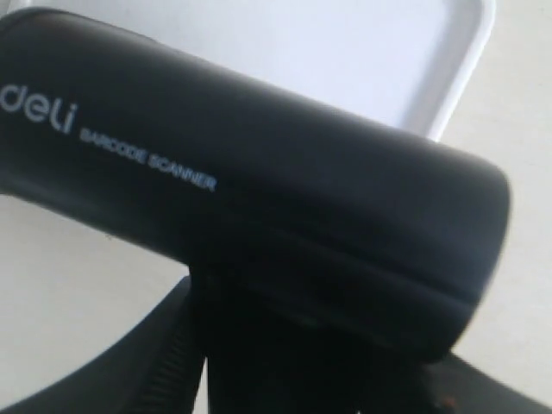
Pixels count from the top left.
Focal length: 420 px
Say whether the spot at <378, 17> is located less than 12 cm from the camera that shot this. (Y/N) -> N
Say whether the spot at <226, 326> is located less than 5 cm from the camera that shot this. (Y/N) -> N
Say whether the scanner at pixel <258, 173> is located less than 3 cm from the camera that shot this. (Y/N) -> N
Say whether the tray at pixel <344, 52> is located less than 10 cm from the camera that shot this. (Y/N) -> N
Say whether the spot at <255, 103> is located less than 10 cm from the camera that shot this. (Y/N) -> Y
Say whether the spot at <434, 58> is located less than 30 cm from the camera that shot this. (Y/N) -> Y
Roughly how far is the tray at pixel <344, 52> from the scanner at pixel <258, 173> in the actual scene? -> Measured in 3D, the distance from the tray at pixel <344, 52> to the scanner at pixel <258, 173> is 17.2 cm.
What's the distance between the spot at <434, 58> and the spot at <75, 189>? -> Measured in 3D, the distance from the spot at <434, 58> to the spot at <75, 189> is 19.0 cm.
